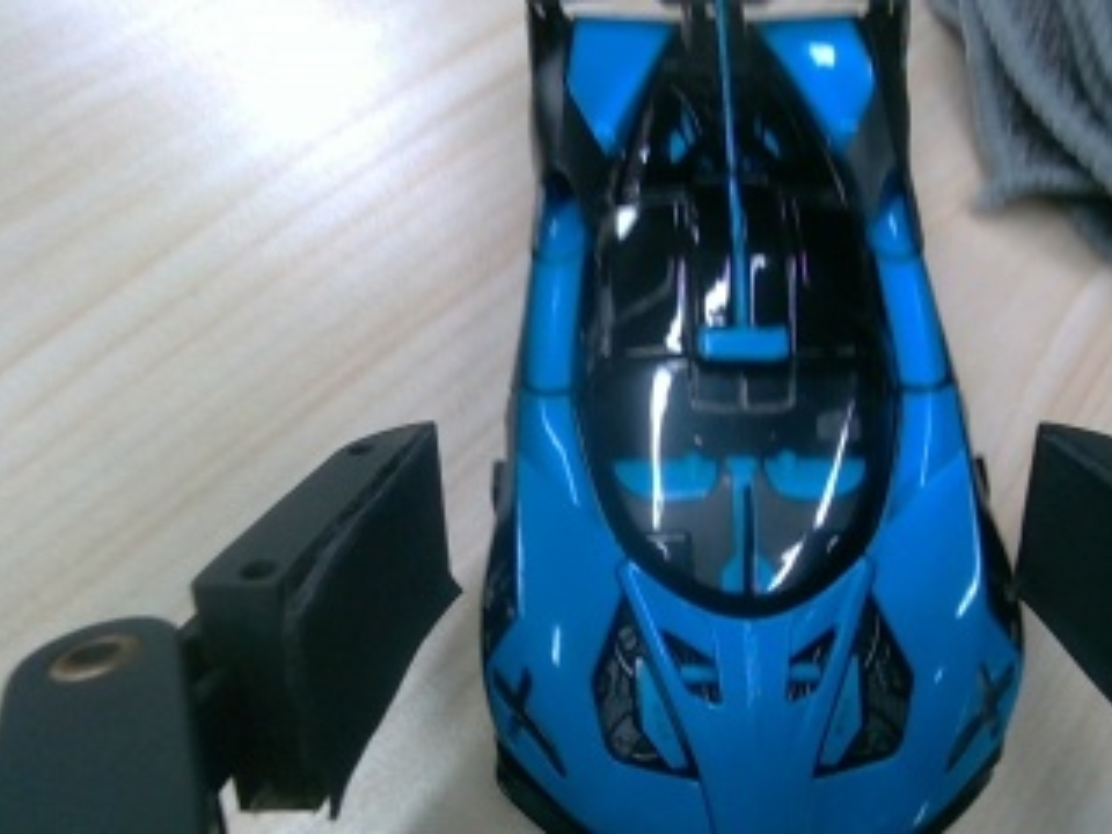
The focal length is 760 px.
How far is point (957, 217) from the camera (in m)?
0.15
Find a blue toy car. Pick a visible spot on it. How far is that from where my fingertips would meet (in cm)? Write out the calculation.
Where the fingertips would meet: at (725, 460), depth ≈ 11.2 cm
Blue toy car: at (752, 616), depth ≈ 9.4 cm
Ahead = object depth − fingertip depth = 9.4 − 11.2 = -1.8 cm
Right of the fingertips ≈ 0.2 cm
Down from the fingertips ≈ 1.9 cm
Straight-line distance = √(ahead² + right² + down²) = √((-1.8)² + 0.2² + 1.9²) = 2.6 cm
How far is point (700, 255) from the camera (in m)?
0.11
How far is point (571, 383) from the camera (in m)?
0.11
